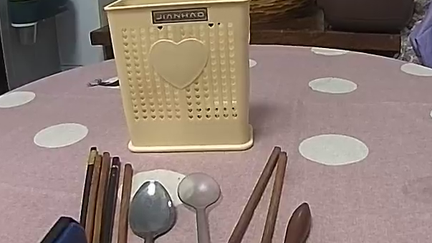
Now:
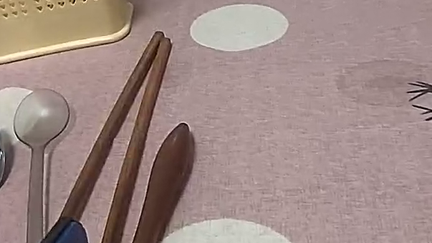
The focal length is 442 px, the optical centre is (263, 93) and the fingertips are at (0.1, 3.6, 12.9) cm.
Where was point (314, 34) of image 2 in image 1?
[387, 160]
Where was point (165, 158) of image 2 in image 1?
[295, 222]
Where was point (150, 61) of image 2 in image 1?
[274, 165]
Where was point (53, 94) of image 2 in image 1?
[207, 177]
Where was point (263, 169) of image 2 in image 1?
[355, 234]
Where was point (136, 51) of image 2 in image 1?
[261, 158]
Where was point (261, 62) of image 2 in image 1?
[351, 175]
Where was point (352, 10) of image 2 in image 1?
[413, 145]
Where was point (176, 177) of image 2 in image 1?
[302, 234]
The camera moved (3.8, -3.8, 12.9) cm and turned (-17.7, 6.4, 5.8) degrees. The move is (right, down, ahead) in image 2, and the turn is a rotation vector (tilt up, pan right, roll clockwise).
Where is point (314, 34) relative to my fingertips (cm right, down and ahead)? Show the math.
Match in image 1: (387, 160)
Lens distortion: too large to triangulate
Depth ≈ 30.5 cm
Right of the camera ≈ 3.6 cm
Down from the camera ≈ -4.2 cm
From the fingertips = (right, down, depth) − fingertips = (3.6, -4.2, 30.5) − (0.1, 3.6, 12.9) = (3.5, -7.8, 17.6) cm
Between the fingers? no
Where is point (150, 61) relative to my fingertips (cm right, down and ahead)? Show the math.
Match in image 1: (274, 165)
Lens distortion: small
Without the rotation = (274, 165) rotated by (17.7, -6.4, -5.8) degrees = (225, 29)
Disparity in x = 225 − 150 = 75 px
Pixels from centre = 225 − 263 = -38 px
Depth = (focal length × move right − pixels from centre × move ahead) ÷ disparity = (442 × 3.8 − (-38) × 12.9) ÷ 75 = (1679.6 − (-490.2)) ÷ 75 = 2169.8 ÷ 75 = 28.9 cm
Right of the camera ≈ -7.6 cm
Down from the camera ≈ -2.1 cm
From the fingertips = (right, down, depth) − fingertips = (-7.6, -2.1, 28.9) − (0.1, 3.6, 12.9) = (-7.7, -5.7, 16.0) cm
Between the fingers? no
